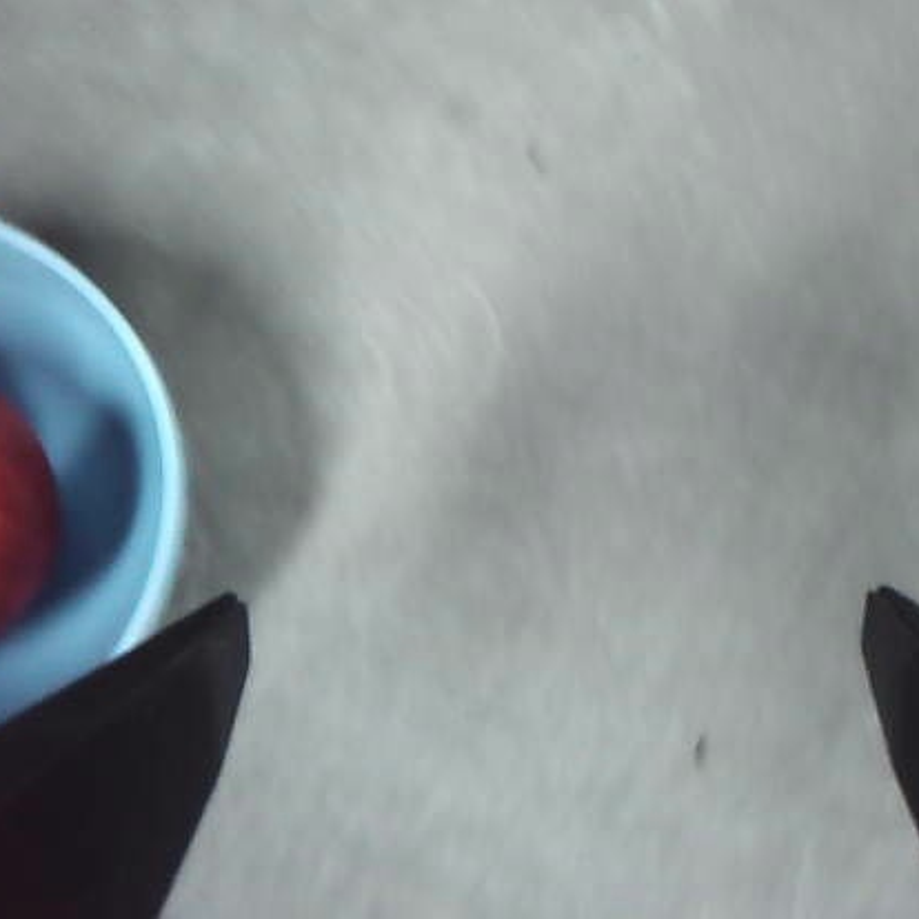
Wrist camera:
### Because of the bowl at pixel (x=76, y=411), which side of the frame is the risky lane, right or left?
(A) right
(B) left
(B) left

### Does the right side of the frame lie nearer to the bowl at pixel (x=76, y=411) than the left side does?
(A) yes
(B) no
(B) no

